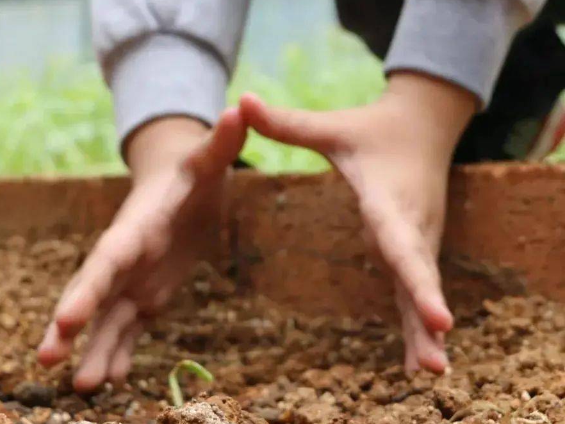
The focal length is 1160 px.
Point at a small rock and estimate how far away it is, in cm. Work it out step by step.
Pixel: (34, 394)
Edge pixels: (13, 391), (55, 397)
Size in the image = √((55 - 13)² + (397 - 391)²) = 42 px
Physical size ≈ 2.1 cm
Depth = focal length · physical size / size in the image = 1160 · 2.1 / 42 = 58.0 cm
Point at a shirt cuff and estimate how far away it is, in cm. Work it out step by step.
Pixel: (166, 83)
Edge pixels: (110, 88), (228, 77)
Size in the image = √((228 - 110)² + (88 - 77)²) = 119 px
Physical size ≈ 7.3 cm
Depth = focal length · physical size / size in the image = 1160 · 7.3 / 119 = 71.2 cm
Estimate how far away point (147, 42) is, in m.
0.72
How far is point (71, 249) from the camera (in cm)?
76.9
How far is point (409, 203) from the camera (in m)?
0.60
